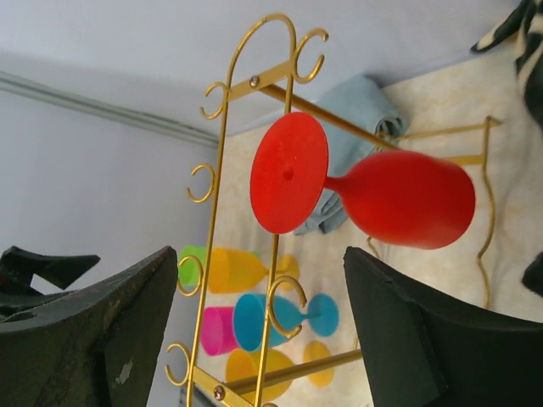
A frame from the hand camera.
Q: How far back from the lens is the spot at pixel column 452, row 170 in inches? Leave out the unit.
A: 10
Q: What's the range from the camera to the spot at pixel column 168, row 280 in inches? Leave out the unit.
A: 5
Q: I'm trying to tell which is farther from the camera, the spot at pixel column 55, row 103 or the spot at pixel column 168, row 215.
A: spot at pixel column 168, row 215
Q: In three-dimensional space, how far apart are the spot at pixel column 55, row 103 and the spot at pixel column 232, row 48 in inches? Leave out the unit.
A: 19
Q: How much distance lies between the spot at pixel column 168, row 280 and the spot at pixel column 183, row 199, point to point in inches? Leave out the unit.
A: 34
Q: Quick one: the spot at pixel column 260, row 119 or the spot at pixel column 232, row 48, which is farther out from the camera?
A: spot at pixel column 260, row 119
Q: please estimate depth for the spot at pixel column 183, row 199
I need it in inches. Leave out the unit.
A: 38
